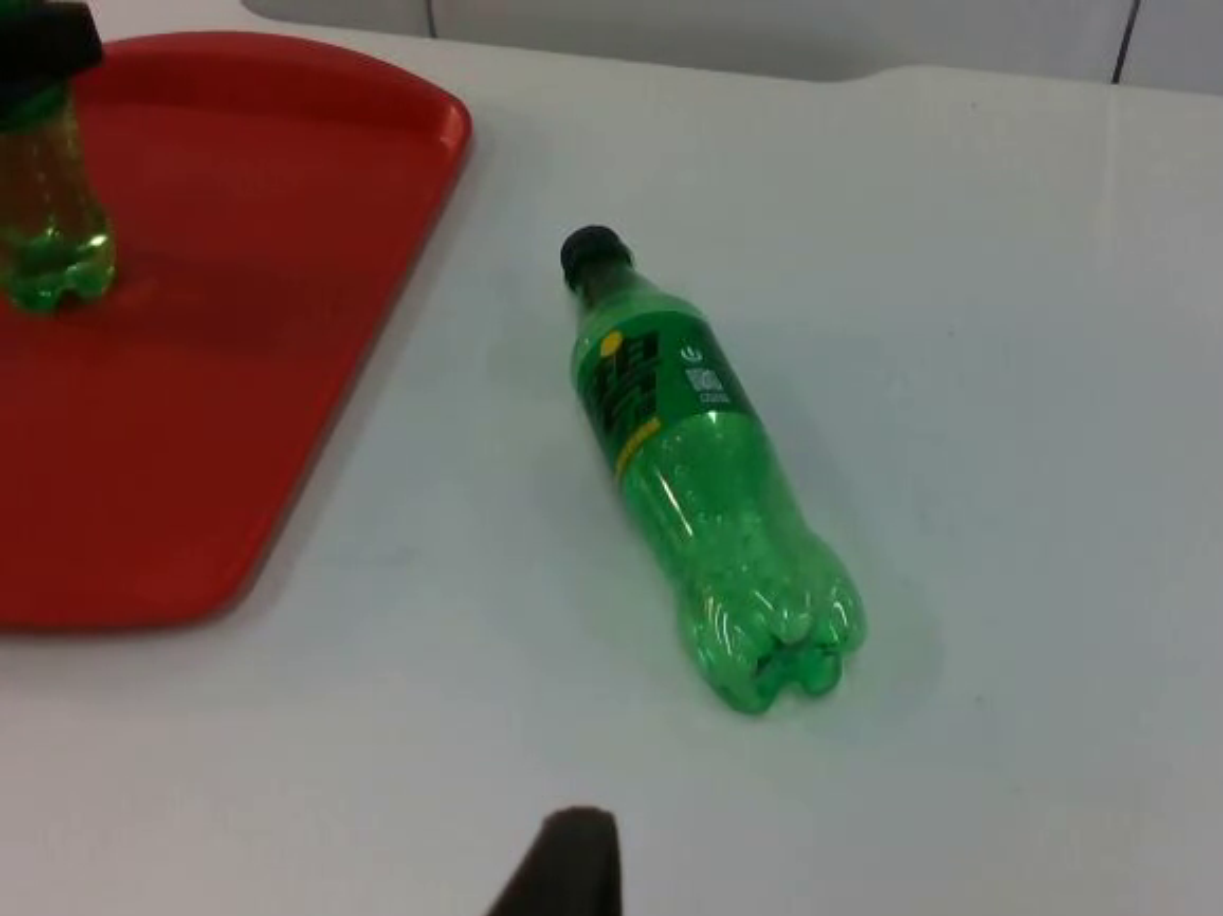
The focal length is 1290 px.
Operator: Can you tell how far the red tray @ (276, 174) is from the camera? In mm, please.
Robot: 664mm
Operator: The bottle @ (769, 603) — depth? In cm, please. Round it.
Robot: 44cm
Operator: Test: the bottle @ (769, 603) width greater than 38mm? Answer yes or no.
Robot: yes
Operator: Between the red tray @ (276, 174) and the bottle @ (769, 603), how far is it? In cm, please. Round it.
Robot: 39cm
